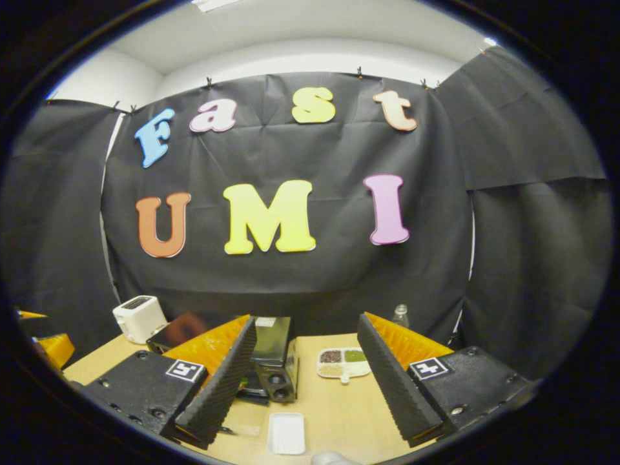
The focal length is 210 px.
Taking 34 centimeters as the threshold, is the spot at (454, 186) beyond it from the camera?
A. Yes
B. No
A. Yes
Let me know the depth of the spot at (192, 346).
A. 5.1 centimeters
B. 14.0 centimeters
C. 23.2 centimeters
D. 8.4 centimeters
D. 8.4 centimeters
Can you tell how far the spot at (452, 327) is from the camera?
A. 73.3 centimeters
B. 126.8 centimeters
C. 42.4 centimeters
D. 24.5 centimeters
A. 73.3 centimeters
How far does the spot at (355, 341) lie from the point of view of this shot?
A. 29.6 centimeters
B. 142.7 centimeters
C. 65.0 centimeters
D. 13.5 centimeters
C. 65.0 centimeters
